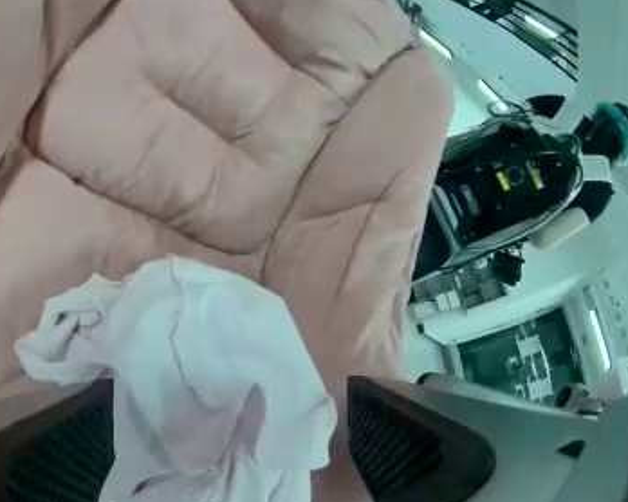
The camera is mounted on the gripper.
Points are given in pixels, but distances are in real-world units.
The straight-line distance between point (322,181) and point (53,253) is 35.8 cm.
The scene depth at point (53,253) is 17.3 cm.
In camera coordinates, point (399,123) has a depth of 41.5 cm.
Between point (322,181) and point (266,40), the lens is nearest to point (266,40).
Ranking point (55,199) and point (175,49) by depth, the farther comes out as point (175,49).
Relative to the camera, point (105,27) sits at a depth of 17.0 cm.
